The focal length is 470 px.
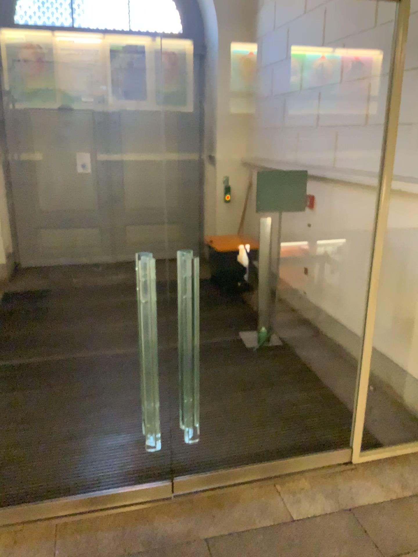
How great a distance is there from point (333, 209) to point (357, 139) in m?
0.77

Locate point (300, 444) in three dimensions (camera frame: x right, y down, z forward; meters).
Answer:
(0.67, 1.24, 3.38)

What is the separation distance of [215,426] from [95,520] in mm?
1149

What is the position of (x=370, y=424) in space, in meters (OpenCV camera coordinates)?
(1.25, 1.17, 3.60)

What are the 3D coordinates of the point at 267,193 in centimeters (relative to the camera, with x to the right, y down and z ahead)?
(59, -78, 464)

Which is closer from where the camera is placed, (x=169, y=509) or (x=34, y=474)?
(x=169, y=509)

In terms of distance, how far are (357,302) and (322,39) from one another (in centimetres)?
269

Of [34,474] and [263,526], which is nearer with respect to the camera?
[263,526]

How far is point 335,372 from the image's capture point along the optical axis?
4.36m

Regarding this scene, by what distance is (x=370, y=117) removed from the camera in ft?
13.4

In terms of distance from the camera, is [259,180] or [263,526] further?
[259,180]

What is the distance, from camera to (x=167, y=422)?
281 centimetres

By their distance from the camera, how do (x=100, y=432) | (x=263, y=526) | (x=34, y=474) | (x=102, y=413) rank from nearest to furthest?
1. (x=263, y=526)
2. (x=34, y=474)
3. (x=100, y=432)
4. (x=102, y=413)

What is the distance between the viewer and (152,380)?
2.69 m

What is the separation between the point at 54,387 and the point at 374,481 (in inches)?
106

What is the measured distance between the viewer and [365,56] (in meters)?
4.10

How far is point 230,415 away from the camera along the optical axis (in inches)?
147

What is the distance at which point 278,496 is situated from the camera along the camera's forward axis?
2.89 m

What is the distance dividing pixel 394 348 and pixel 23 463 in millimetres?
3005

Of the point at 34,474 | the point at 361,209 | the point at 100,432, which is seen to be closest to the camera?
the point at 34,474

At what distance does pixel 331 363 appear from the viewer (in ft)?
14.9

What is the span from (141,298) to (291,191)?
2.47m

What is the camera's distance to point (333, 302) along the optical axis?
4.85 metres
